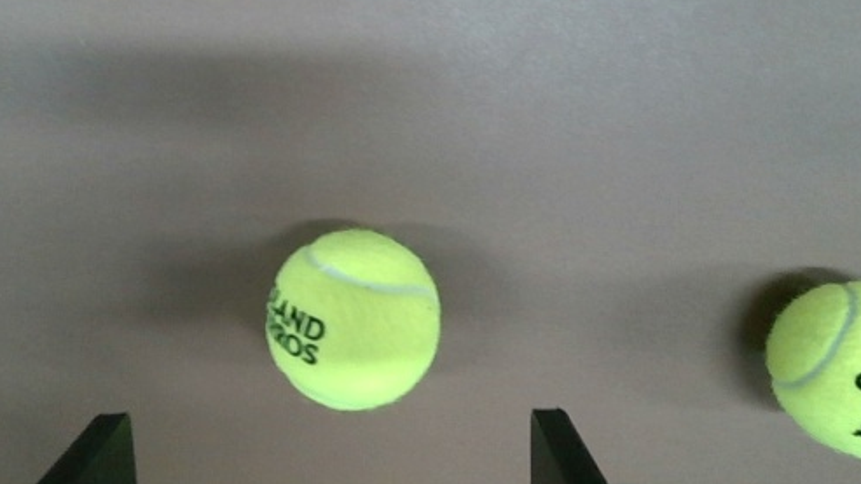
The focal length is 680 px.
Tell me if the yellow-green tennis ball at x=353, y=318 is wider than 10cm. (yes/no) No.
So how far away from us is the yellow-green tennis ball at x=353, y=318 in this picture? I'd say 0.234m.
